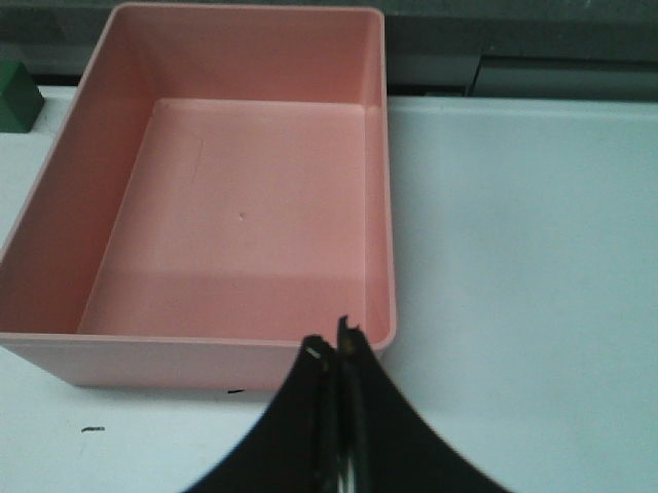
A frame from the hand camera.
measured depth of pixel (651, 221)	451 millimetres
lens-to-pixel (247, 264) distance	418 millimetres
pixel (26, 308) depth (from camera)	323 millimetres
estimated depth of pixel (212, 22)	454 millimetres
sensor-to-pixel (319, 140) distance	500 millimetres
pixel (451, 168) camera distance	484 millimetres
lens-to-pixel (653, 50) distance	479 millimetres
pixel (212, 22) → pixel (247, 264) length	220 millimetres
